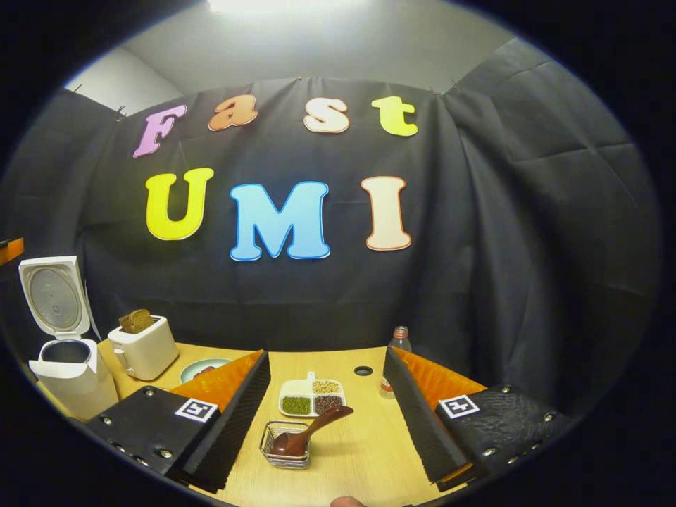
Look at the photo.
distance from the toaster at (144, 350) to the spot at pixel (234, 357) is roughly twelve inches
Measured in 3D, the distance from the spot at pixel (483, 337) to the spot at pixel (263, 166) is forty inches.
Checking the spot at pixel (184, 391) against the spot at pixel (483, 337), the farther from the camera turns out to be the spot at pixel (483, 337).
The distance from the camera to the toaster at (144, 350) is fourteen inches.
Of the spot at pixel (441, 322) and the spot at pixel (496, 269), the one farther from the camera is the spot at pixel (441, 322).
